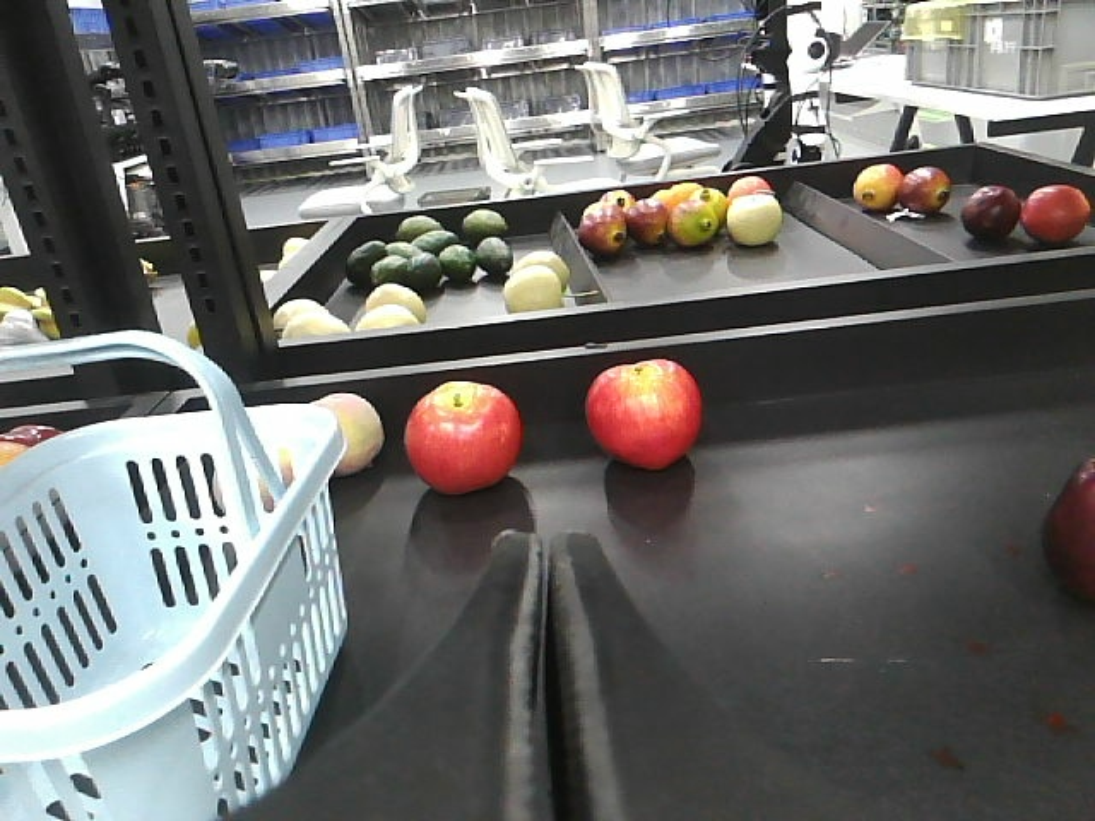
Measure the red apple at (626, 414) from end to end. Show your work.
Physical size ≈ 9.6 cm
Edges: (585, 414), (700, 414)
Size in the image = 700 - 585 = 115 px
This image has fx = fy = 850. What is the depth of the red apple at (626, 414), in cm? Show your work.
Distance from the camera = focal length * physical size / size in the image = 850 * 9.6 / 115 = 71.0 cm
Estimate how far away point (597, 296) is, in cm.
106.7
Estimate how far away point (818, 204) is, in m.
1.40
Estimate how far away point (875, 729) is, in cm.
44.0
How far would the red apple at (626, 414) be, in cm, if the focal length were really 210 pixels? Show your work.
Distance from the camera = focal length * physical size / size in the image = 210 * 9.6 / 115 = 17.5 cm
